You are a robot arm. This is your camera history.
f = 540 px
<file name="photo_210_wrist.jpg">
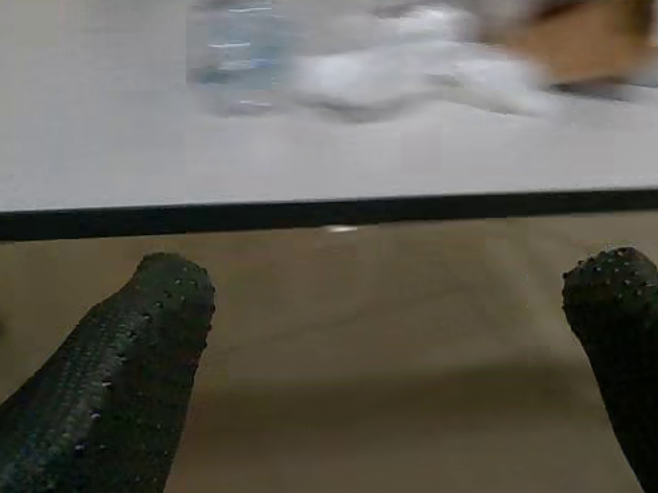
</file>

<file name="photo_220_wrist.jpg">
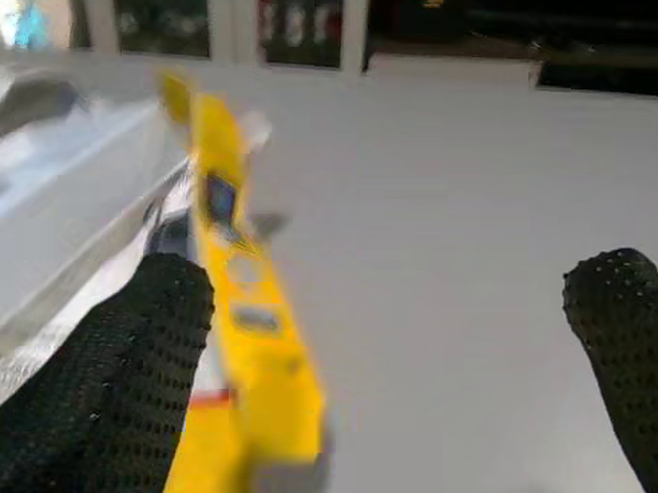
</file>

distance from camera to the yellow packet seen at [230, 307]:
18cm.
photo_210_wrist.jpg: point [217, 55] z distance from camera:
31cm.
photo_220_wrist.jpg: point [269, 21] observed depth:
131cm.
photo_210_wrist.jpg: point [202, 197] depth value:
23cm.
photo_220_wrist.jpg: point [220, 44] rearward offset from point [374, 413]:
110cm.
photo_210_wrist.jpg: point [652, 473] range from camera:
8cm.
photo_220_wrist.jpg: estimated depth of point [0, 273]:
19cm.
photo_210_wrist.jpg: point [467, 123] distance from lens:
30cm.
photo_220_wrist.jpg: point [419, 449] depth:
19cm.
